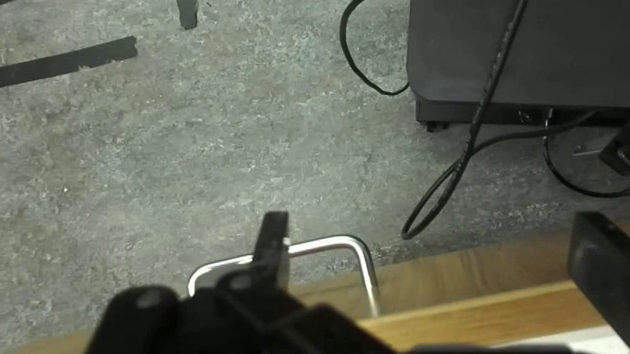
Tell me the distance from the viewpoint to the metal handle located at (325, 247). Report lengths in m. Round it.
0.29 meters
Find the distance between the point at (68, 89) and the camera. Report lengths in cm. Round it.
121 centimeters
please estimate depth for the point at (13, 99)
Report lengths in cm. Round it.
125 centimeters
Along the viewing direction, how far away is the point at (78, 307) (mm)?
1213 millimeters
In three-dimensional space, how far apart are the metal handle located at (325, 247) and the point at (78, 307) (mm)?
1100 millimeters
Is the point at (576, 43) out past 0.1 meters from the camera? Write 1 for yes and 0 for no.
1
